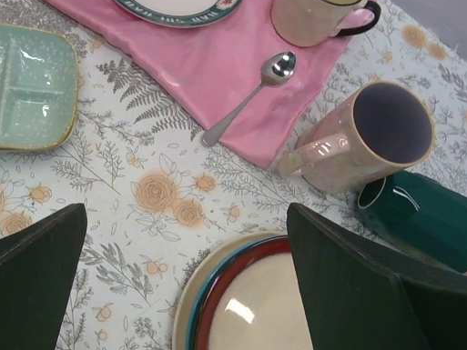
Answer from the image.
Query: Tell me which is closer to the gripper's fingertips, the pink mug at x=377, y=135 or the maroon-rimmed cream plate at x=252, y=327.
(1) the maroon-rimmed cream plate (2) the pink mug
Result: (1) the maroon-rimmed cream plate
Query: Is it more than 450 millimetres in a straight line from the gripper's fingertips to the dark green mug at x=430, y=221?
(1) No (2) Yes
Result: (1) No
